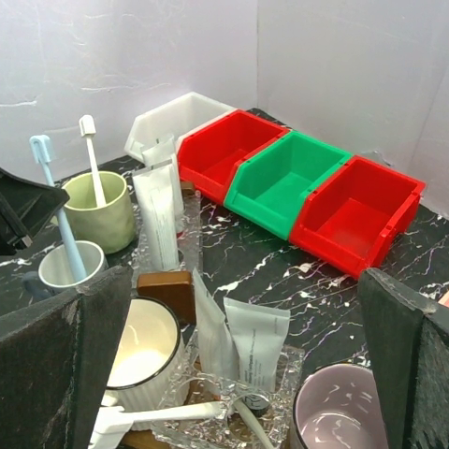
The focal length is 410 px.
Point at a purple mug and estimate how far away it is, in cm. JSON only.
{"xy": [338, 423], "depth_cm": 37.4}
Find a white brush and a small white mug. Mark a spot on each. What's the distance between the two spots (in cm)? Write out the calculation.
White brush: pixel (85, 122), depth ≈ 55.1 cm
Small white mug: pixel (46, 281), depth ≈ 43.6 cm
Gap in the image plane ≈ 20.2 cm
Depth gap = 55.1 - 43.6 = 11.5 cm
Distance = √(gap in the image plane² + depth gap²) = √(20.2² + 11.5²) = 23.2 cm
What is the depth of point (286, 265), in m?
0.573
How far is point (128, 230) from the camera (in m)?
0.571
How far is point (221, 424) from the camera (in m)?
0.313
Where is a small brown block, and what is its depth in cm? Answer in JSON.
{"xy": [167, 287], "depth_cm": 44.7}
